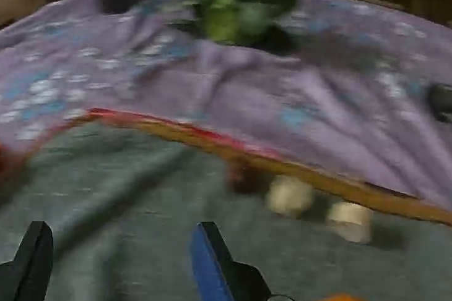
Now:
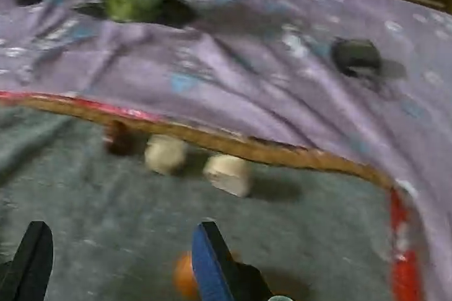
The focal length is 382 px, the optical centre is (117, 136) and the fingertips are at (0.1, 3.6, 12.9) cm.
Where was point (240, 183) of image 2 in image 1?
[363, 231]
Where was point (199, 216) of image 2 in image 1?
[322, 261]
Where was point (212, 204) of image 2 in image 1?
[333, 250]
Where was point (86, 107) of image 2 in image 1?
[203, 137]
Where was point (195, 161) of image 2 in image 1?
[319, 206]
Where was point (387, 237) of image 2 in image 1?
out of view
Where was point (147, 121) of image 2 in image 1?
[267, 158]
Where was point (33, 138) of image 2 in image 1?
[149, 166]
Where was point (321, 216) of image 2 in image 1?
[427, 266]
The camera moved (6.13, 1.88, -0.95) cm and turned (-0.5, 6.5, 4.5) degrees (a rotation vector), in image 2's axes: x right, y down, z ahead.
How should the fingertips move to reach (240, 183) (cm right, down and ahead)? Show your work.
Same point in image 1: (363, 231)
Lens distortion: too large to triangulate
Depth ≈ 23.0 cm
Right of the camera ≈ 7.7 cm
Down from the camera ≈ 3.0 cm
Offset = (right, down, depth) - fingertips = (7.7, 3.0, 23.0) - (0.1, 3.6, 12.9) = (7.6, -0.6, 10.1) cm
Is that point where the fingertips would close? no
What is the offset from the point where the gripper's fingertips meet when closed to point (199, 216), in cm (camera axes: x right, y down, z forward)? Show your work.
Same point in image 1: (322, 261)
Lens distortion: too large to triangulate
Depth ≈ 23.6 cm
Right of the camera ≈ 5.3 cm
Down from the camera ≈ 5.1 cm
Offset = (right, down, depth) - fingertips = (5.3, 5.1, 23.6) - (0.1, 3.6, 12.9) = (5.2, 1.5, 10.7) cm
Is that point where the fingertips would close? no
